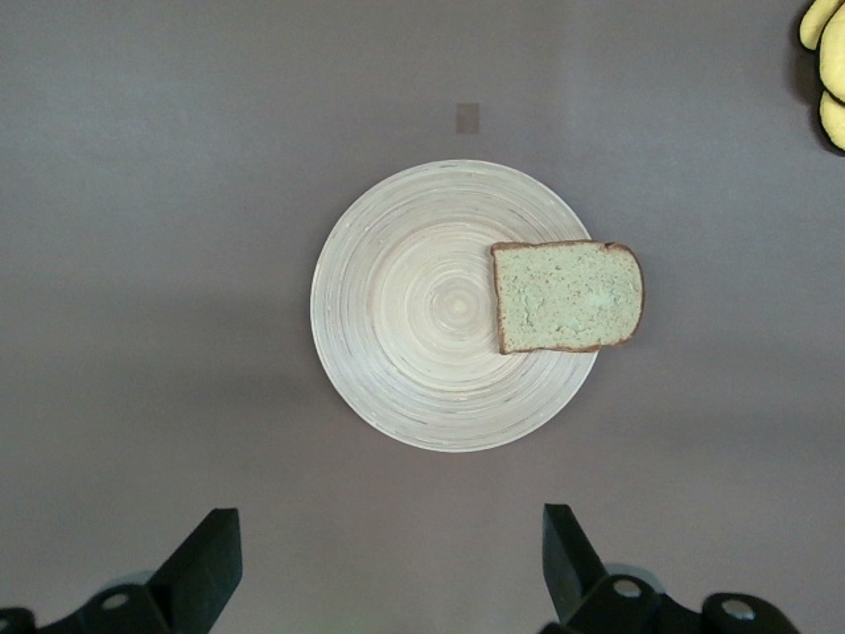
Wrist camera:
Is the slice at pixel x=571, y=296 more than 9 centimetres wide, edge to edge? yes
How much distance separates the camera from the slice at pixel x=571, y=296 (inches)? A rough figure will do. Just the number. 20
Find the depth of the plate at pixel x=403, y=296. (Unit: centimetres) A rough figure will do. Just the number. 55
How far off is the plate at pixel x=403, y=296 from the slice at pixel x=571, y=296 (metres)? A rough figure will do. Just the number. 0.17
